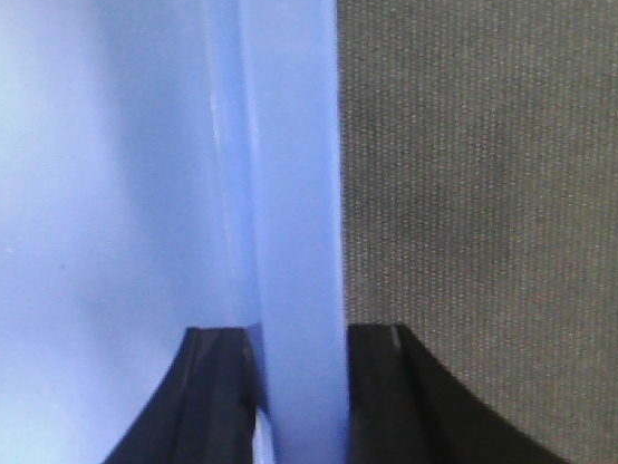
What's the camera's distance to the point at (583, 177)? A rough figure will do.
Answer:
20 centimeters.
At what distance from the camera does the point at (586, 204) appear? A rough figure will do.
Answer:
The depth is 20 centimeters.
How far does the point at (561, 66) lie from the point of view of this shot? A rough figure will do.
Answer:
The camera is 19 centimeters from the point at (561, 66).
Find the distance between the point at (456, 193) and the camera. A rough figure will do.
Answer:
20 centimeters from the camera.
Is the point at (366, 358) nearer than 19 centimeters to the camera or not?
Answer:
Yep
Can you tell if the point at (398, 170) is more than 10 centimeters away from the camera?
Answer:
Yep
